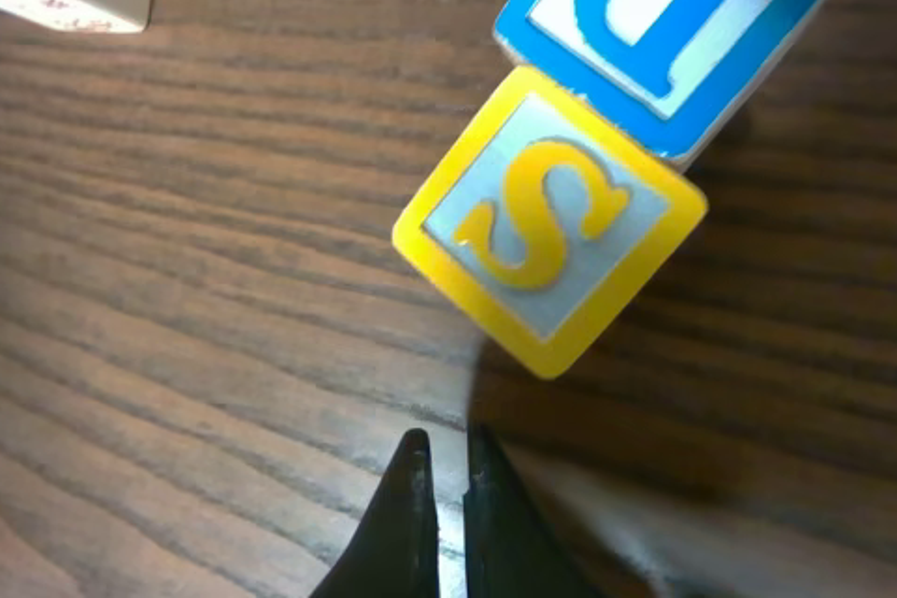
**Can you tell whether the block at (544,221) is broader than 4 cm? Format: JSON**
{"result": false}

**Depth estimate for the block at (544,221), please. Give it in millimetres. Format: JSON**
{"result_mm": 76}

